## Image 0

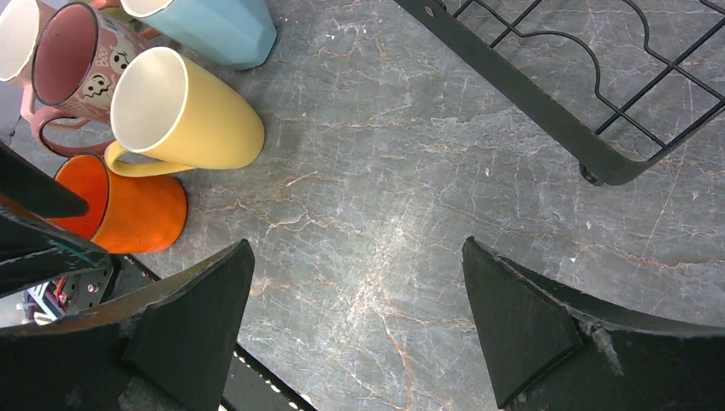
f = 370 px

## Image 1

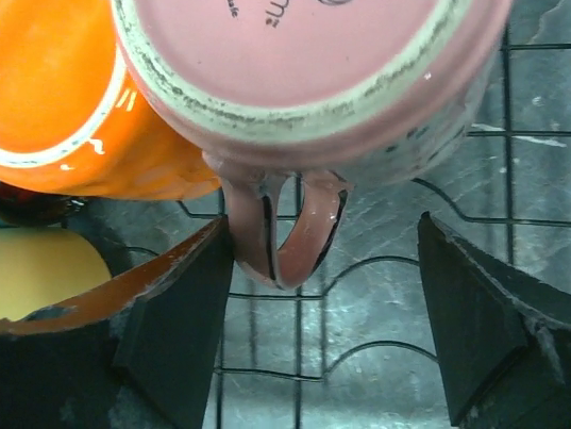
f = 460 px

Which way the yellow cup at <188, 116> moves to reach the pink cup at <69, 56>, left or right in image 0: left.
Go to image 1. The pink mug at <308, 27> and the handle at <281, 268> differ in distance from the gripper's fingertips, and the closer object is the handle.
